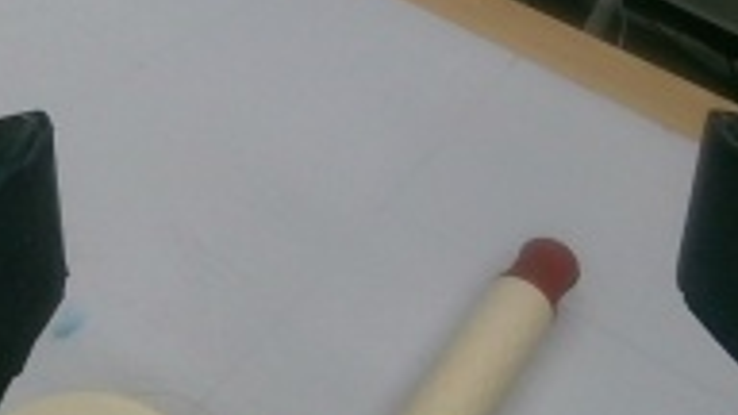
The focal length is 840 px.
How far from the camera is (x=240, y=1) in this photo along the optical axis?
15.76 inches

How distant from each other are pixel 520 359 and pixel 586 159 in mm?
141

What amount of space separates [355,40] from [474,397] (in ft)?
0.68

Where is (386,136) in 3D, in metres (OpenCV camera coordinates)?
(0.007, -0.030, 0.352)

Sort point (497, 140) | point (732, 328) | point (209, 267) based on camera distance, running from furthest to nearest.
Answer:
point (497, 140) → point (209, 267) → point (732, 328)

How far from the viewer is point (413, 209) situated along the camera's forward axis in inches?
12.72

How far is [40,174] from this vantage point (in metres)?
0.09

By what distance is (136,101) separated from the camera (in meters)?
0.33

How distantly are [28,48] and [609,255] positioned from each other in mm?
248

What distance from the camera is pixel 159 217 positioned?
284mm

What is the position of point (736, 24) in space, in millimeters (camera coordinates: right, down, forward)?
(687, -346, 1599)

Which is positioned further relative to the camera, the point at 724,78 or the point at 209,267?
the point at 724,78

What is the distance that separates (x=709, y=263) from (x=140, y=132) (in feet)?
0.83

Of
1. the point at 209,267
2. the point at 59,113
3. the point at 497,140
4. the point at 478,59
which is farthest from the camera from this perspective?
the point at 478,59

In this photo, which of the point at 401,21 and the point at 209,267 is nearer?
the point at 209,267

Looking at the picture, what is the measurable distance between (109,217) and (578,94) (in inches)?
9.54

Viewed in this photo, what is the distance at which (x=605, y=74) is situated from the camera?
470 millimetres

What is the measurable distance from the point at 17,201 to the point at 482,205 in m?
0.26

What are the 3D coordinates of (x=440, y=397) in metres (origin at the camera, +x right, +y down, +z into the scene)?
(0.019, 0.053, 0.244)

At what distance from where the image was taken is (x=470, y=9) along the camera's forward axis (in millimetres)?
485

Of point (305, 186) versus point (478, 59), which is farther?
point (478, 59)

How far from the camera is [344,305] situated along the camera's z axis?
279 millimetres

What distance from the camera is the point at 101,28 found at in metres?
0.35
